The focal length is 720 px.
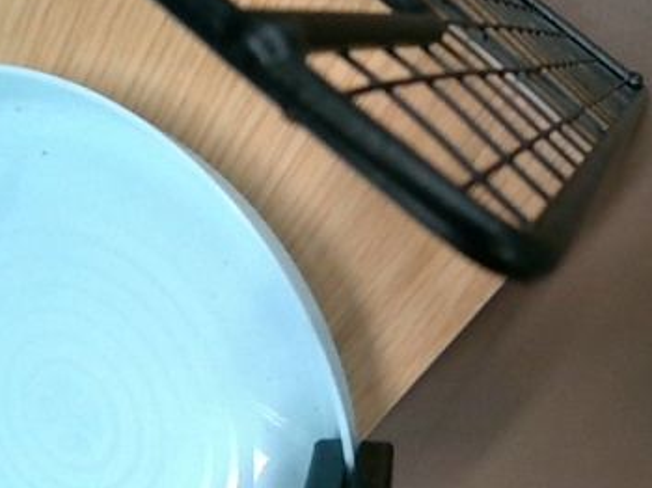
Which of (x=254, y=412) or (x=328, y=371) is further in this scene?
(x=254, y=412)

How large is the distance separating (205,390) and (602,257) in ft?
0.620

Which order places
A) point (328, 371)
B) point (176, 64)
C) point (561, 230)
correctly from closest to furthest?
point (561, 230) < point (328, 371) < point (176, 64)

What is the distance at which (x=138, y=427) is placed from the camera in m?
0.194

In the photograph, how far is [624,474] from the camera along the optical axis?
12.49 inches

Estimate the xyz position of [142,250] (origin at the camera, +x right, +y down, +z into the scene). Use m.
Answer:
(-0.043, 0.001, 0.176)

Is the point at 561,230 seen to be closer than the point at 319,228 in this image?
Yes

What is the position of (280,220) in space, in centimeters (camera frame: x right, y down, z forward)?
(-1.0, -0.5, 16.9)

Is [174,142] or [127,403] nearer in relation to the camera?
[174,142]

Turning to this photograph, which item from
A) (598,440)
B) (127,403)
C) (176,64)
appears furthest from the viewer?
(598,440)

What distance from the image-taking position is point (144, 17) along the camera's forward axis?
17.0cm

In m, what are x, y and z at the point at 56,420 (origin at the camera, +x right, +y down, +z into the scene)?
(-0.072, 0.047, 0.204)

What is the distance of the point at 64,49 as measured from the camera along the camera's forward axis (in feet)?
0.598

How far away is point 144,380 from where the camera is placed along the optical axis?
18.8cm

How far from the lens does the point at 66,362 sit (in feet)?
0.645

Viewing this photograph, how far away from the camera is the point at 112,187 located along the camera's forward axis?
173 mm

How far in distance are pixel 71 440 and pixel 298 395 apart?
2.93 inches

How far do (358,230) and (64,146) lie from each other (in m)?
0.072

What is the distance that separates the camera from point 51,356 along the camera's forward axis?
198mm

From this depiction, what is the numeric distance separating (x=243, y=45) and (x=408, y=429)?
0.326m

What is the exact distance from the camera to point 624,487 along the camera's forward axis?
1.046ft

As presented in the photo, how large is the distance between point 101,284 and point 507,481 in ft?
0.788

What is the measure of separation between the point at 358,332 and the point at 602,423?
199 mm
